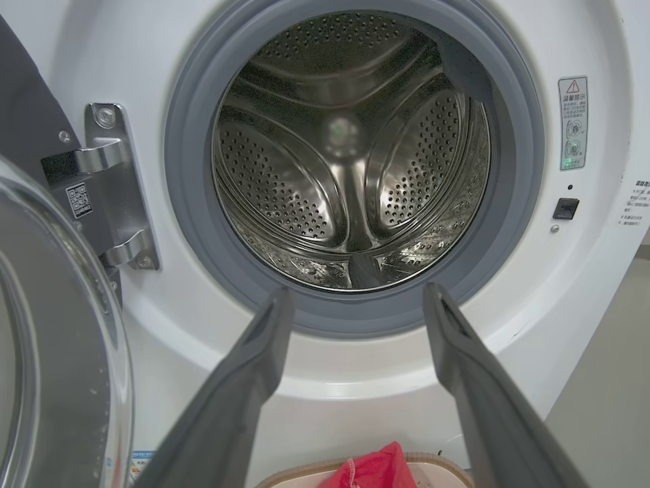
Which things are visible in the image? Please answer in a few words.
Washing machine, open door, gripper fingers, container, pink-red fabric.
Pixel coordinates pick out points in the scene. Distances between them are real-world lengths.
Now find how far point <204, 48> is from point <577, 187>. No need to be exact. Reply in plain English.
It's about 32 centimeters.
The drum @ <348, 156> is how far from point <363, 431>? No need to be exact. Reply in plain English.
I get 40 centimeters.
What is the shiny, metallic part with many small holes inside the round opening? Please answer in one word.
Drum
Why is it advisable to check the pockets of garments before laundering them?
Items left in pockets, such as tissues or coins, may be ruined or may cause damage during the wash.
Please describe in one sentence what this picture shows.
The picture shows an open front-loading washing machine with an empty metal interior, viewed from behind two grey gripper fingers, with a container holding a pink-red item below.
